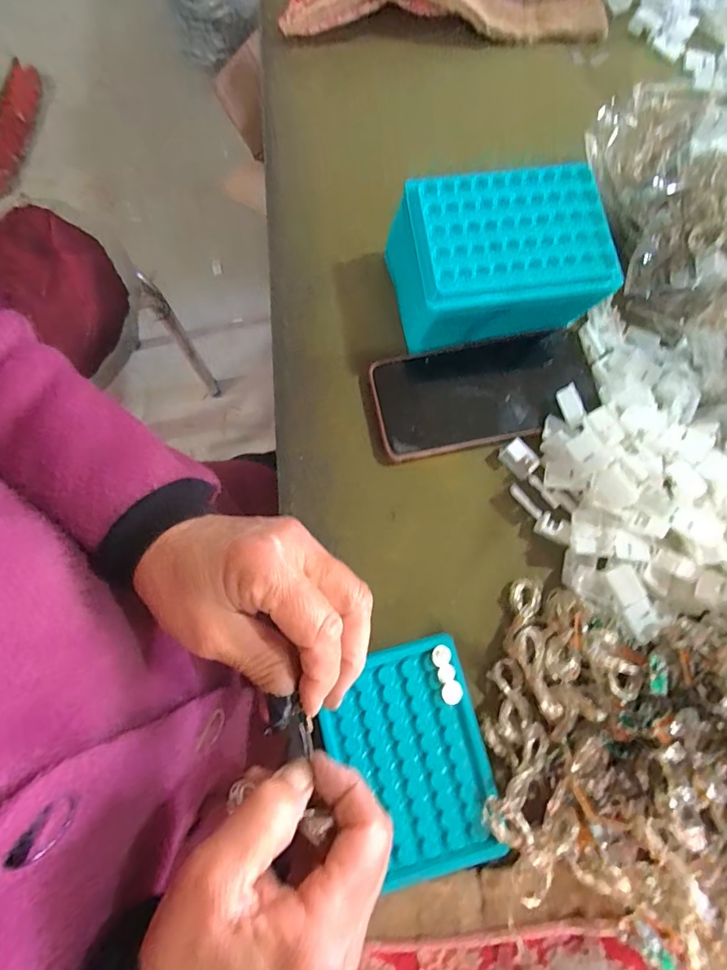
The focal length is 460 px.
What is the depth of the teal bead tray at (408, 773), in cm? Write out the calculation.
Edges: (373, 652), (443, 876)
Actual span: about 15.0 cm
Apparent span = sqrt((443 - 373)^2 + (876 - 652)^2) = 235 px
Depth = focal length * actual span / apparent span = 460 * 15.0 / 235 = 29.4 cm
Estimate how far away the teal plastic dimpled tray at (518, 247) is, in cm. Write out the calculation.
Edges: (386, 269), (610, 227)
Actual span: about 16.4 cm
Apparent span = sqrt((610 - 386)^2 + (269 - 227)^2) = 228 px
Depth = focal length * actual span / apparent span = 460 * 16.4 / 228 = 33.1 cm
